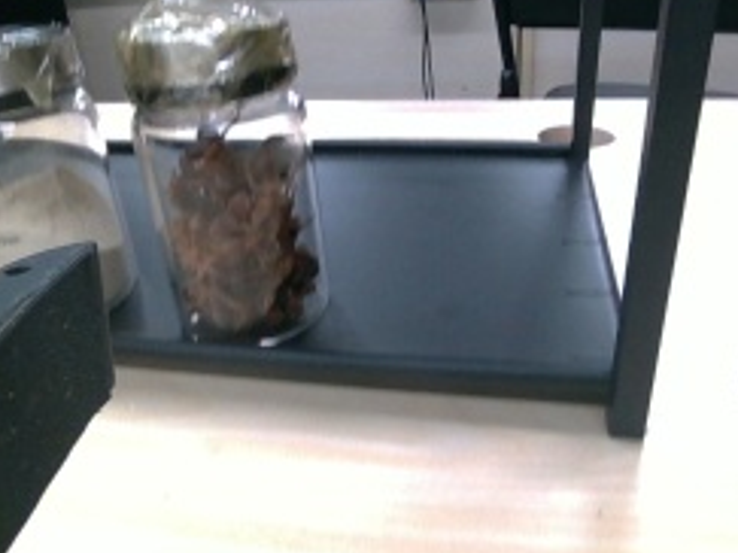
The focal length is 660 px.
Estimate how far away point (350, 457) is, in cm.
24.1
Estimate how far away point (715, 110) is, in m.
0.570
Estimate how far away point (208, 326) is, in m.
0.279
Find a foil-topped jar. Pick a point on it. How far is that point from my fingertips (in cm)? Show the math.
Where the fingertips would meet: pixel (417, 263), depth ≈ 11.2 cm
Foil-topped jar: pixel (205, 44), depth ≈ 22.6 cm
Forward = object depth − fingertip depth = 22.6 − 11.2 = 11.4 cm
Right of the fingertips ≈ -6.4 cm
Down from the fingertips ≈ -6.8 cm
Total distance = √(forward² + right² + down²) = √(11.4² + (-6.4)² + (-6.8)²) = 14.7 cm
